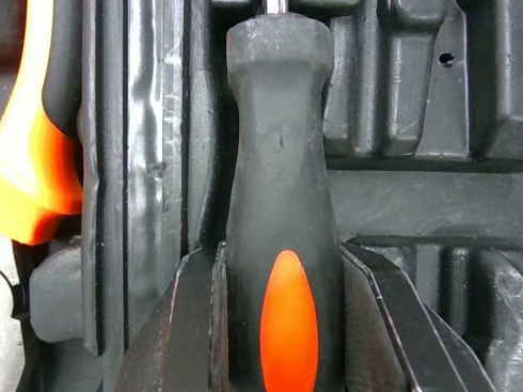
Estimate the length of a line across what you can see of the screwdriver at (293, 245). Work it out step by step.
Actual size ≈ 2.4 cm
Edges: (225, 248), (339, 243)
Size in the image = √((339 − 225)² + (248 − 243)²) = 114 px
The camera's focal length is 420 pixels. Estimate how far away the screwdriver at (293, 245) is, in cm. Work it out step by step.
Distance = focal length × actual size ÷ size in the image = 420 × 2.4 ÷ 114 = 8.8 cm
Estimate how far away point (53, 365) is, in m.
0.126
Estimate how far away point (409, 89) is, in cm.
10.0
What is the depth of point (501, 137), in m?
0.102
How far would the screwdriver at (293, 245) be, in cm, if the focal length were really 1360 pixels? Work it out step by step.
Distance = focal length × actual size ÷ size in the image = 1360 × 2.4 ÷ 114 = 28.6 cm
